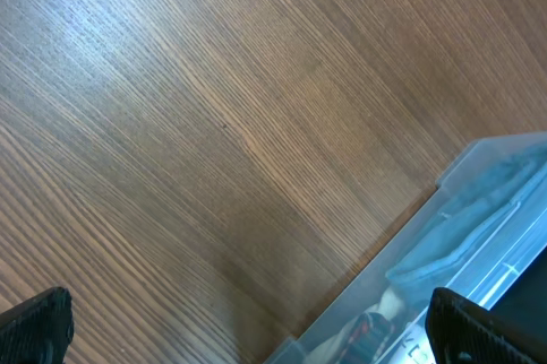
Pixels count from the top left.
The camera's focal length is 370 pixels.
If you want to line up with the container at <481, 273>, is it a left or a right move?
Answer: The container at <481, 273> lies to the gripper's right.
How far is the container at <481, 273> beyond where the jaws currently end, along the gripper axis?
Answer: The forward distance from the fingertips along the tool axis to the container at <481, 273> is 107 millimeters.
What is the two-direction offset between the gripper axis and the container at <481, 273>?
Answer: The sideways and vertical offset from the gripper's axis to the container at <481, 273> is 143 millimeters right and 82 millimeters down.
